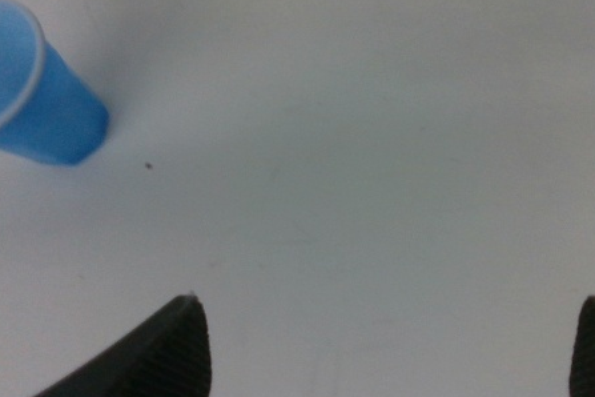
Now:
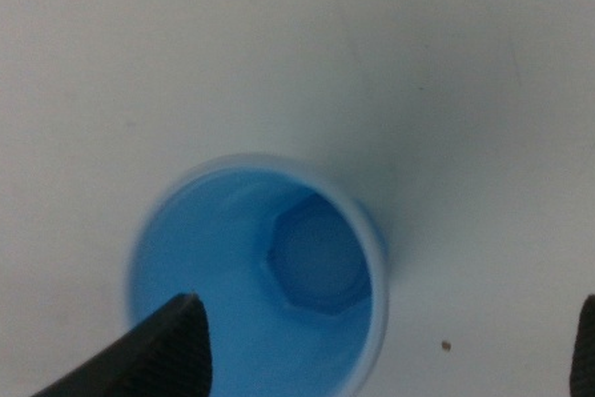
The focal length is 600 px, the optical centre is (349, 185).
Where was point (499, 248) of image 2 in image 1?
[182, 103]
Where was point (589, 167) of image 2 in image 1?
[231, 50]
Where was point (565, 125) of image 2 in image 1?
[217, 32]
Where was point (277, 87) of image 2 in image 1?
[53, 41]
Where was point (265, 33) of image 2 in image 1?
[48, 15]
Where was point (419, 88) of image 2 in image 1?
[136, 27]
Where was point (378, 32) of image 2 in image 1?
[113, 3]
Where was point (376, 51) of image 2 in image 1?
[111, 12]
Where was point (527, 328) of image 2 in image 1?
[200, 144]
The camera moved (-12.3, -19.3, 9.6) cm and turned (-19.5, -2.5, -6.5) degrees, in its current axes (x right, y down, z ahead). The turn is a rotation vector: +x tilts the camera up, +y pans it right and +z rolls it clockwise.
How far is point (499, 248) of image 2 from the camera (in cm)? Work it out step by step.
Match in image 1: (182, 103)
Lens distortion: small
Corrected for the turn = (182, 103) rotated by (19.5, 2.5, 6.5) degrees = (216, -142)
Disparity in y = -142 - 248 = -390 px
Pixels from centre = -142 - 185 = -327 px
Depth = (focal length × move down - pixels from centre × move ahead) / disparity = (600 × (-19.3) - (-327) × 9.6) / (-390) = (-11580 - (-3139.2)) / (-390) = -8440.8 / (-390) = 21.6 cm
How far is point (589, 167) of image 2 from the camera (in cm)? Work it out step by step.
Match in image 1: (231, 50)
Lens distortion: small
Corrected for the turn = (231, 50) rotated by (19.5, 2.5, 6.5) degrees = (273, -204)
Disparity in y = -204 - 167 = -371 px
Pixels from centre = -204 - 185 = -389 px
Depth = (focal length × move down - pixels from centre × move ahead) / disparity = (600 × (-19.3) - (-389) × 9.6) / (-371) = (-11580 - (-3734.4)) / (-371) = -7845.6 / (-371) = 21.1 cm
